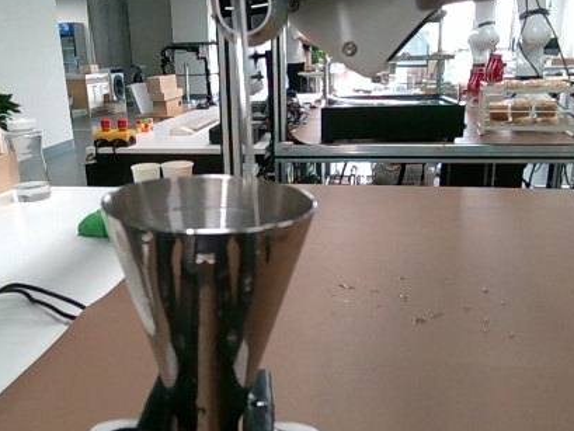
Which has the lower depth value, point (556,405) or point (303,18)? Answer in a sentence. Point (303,18) is in front.
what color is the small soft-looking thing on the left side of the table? green
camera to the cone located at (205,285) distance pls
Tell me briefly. Approximately 10.1 centimetres.
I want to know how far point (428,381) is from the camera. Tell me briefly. Close to 55.2 centimetres.
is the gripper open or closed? closed around the metal cup
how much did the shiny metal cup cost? can't tell from the photo
